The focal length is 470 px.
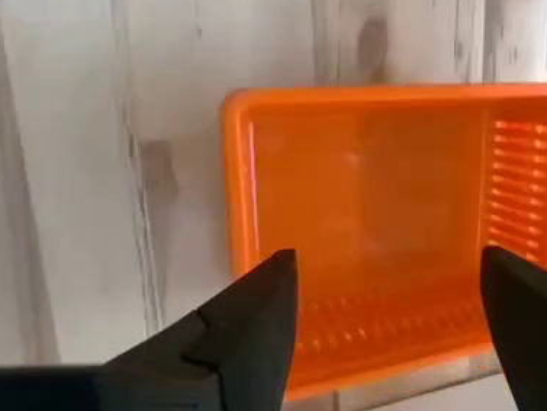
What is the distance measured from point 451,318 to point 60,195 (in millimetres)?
197

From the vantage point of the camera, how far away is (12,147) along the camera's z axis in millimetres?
212

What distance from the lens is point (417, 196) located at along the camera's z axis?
0.823 feet

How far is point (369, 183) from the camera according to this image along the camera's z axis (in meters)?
0.244

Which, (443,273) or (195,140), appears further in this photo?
(443,273)

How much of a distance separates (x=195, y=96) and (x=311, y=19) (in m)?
0.065

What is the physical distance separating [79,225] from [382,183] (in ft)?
0.478

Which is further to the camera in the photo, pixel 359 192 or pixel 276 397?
pixel 359 192

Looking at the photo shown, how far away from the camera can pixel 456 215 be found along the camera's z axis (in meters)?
0.257

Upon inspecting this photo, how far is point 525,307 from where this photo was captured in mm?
78

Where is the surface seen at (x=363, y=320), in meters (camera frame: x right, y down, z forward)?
(0.047, 0.060, 0.244)

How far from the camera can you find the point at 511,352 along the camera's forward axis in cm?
8.4

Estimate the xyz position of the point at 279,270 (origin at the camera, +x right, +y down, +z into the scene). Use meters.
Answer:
(0.001, 0.012, 0.091)

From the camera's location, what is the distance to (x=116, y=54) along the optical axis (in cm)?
21.0

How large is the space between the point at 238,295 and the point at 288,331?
0.70 inches

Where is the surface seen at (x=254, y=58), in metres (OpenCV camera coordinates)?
(-0.008, -0.068, 0.221)

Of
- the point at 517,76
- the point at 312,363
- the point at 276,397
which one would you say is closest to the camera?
the point at 276,397

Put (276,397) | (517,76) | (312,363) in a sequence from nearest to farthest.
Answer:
(276,397) < (312,363) < (517,76)

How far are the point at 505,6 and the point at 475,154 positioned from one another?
0.083 metres

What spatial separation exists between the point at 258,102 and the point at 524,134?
0.471ft

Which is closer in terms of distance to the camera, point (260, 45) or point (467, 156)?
point (260, 45)

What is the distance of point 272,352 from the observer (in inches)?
3.24

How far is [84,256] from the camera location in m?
0.228
